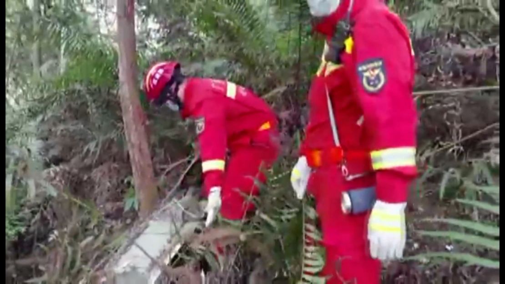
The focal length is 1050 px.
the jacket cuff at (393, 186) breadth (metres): 0.13
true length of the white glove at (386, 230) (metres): 0.24
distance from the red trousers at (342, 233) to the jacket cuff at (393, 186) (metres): 0.45
